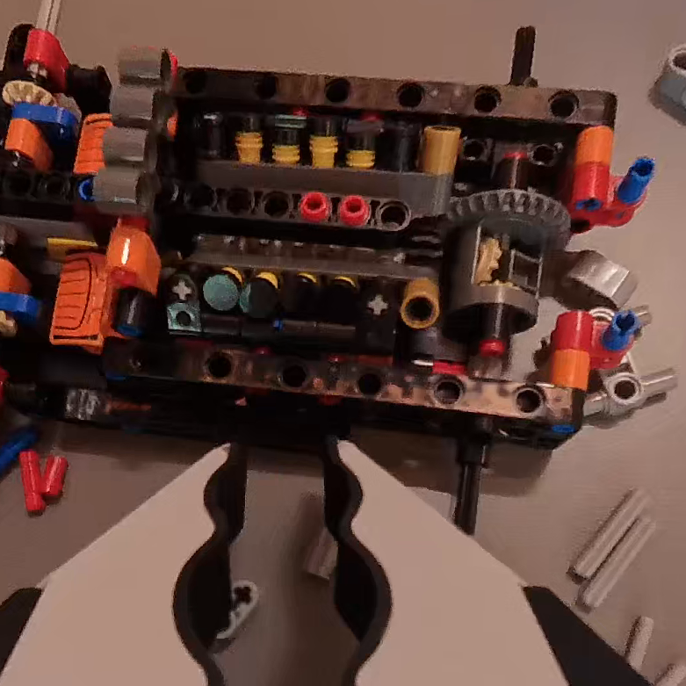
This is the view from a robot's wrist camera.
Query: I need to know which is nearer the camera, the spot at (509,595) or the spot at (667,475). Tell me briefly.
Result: Going with the spot at (509,595).
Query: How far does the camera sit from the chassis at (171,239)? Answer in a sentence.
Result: It's 6.5 inches away.
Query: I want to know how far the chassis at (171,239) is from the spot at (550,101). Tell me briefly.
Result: Around 3.4 inches.
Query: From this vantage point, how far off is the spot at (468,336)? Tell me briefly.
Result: Somewhere near 6.4 inches.
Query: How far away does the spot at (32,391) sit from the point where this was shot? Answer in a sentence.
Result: The depth is 6.3 inches.
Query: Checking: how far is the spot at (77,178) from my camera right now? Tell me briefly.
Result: Estimated at 6.3 inches.
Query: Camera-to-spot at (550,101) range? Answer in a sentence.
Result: It's 6.7 inches away.
